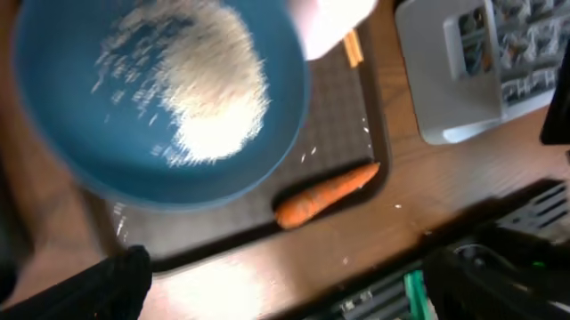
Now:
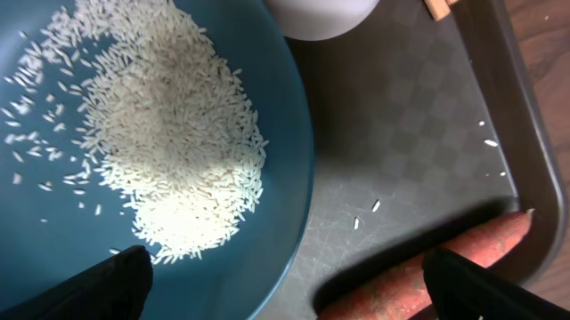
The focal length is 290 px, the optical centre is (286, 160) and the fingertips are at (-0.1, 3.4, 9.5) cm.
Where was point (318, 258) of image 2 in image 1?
[279, 177]
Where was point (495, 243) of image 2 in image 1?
[365, 173]
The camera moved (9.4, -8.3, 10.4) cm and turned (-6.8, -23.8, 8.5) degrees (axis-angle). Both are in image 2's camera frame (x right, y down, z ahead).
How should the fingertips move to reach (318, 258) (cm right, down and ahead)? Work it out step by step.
Same point in image 1: (279, 177)
Lens distortion: small
Without the rotation = (279, 177) rotated by (6.8, 23.8, -8.5) degrees = (406, 133)
Parallax in y = 133 - 258 = -125 px
Pixels from centre = 133 - 160 = -27 px
Depth = (focal length * move down - pixels from centre * move ahead) / parallax = (290 * (-8.3) - (-27) * 10.4) / (-125) = (-2407 - (-280.8)) / (-125) = -2126.2 / (-125) = 17.0 cm
Right of the camera = (x - centre x) * depth / focal length = (318 - 286) * 17.0 / 290 = 1.9 cm
Down from the camera = (y - centre y) * depth / focal length = (258 - 160) * 17.0 / 290 = 5.7 cm
From the fingertips = (right, down, depth) - fingertips = (1.9, 5.7, 17.0) - (-0.1, 3.4, 9.5) = (2.0, 2.3, 7.5) cm
Between the fingers? no
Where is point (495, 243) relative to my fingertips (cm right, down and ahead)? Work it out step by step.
Same point in image 1: (365, 173)
Lens distortion: small
Without the rotation = (365, 173) rotated by (6.8, 23.8, -8.5) degrees = (520, 112)
Parallax in y = 112 - 243 = -131 px
Pixels from centre = 112 - 160 = -48 px
Depth = (focal length * move down - pixels from centre * move ahead) / parallax = (290 * (-8.3) - (-48) * 10.4) / (-131) = (-2407 - (-499.2)) / (-131) = -1907.8 / (-131) = 14.6 cm
Right of the camera = (x - centre x) * depth / focal length = (495 - 286) * 14.6 / 290 = 10.5 cm
Down from the camera = (y - centre y) * depth / focal length = (243 - 160) * 14.6 / 290 = 4.2 cm
From the fingertips = (right, down, depth) - fingertips = (10.5, 4.2, 14.6) - (-0.1, 3.4, 9.5) = (10.6, 0.8, 5.1) cm
Between the fingers? no
